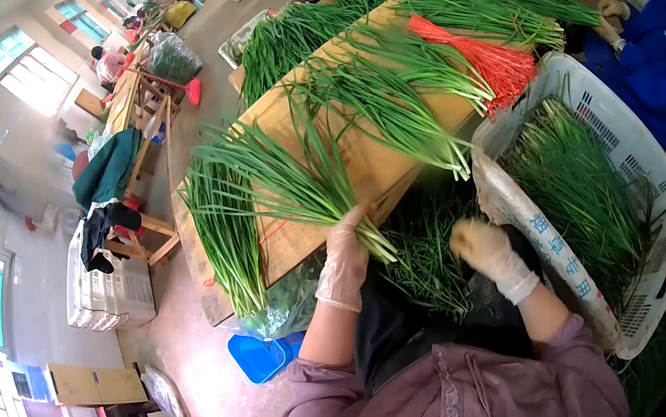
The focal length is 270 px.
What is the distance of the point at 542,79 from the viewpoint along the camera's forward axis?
0.47m

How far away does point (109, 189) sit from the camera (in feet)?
3.22

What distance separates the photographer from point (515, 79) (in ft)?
1.25

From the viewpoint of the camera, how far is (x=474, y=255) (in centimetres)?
37.0

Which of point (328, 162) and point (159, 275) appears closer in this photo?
point (328, 162)

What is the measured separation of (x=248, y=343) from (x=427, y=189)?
0.96 m

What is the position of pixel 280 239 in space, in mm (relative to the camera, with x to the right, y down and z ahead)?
(-105, 63, 518)

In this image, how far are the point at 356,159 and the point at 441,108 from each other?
0.20 metres

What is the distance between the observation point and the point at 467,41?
1.493 feet

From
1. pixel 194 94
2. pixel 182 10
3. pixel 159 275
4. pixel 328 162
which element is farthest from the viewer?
pixel 182 10

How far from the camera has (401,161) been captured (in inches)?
18.53

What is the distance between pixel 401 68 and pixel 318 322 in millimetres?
526

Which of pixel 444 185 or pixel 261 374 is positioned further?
pixel 261 374

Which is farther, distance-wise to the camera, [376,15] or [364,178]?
[376,15]

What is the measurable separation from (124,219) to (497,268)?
4.323ft

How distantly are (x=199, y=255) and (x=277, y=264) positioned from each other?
0.24 meters

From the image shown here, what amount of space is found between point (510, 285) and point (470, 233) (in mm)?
109

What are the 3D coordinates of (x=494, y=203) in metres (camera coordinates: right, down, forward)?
(0.376, -0.003, 0.533)

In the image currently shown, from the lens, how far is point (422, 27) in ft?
1.65

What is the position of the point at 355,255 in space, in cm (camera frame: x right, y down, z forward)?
(3.2, 6.8, 37.6)

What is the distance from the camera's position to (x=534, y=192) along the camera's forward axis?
560 mm

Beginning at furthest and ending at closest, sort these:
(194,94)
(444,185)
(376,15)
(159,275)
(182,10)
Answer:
(182,10) → (194,94) → (159,275) → (444,185) → (376,15)

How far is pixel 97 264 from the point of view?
966mm
